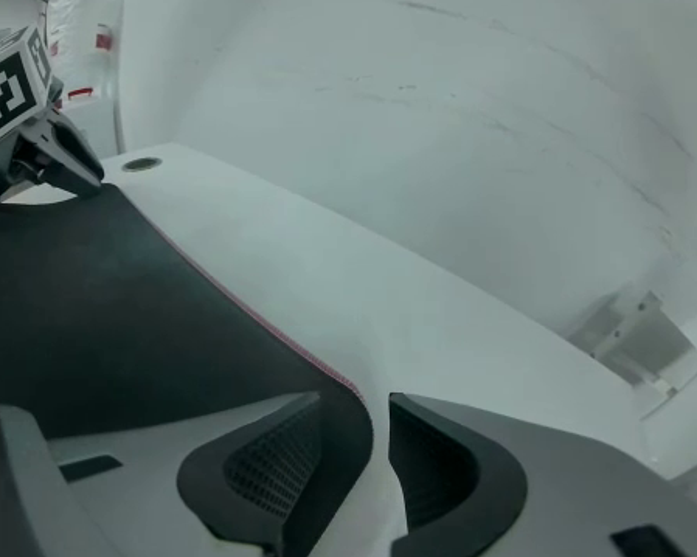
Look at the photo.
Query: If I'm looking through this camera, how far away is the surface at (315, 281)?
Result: Somewhere near 19 cm.
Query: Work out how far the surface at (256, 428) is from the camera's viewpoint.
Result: It's roughly 7 cm from the lens.
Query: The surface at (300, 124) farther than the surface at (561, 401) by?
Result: 24 cm.
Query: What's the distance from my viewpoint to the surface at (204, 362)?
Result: Approximately 11 cm.
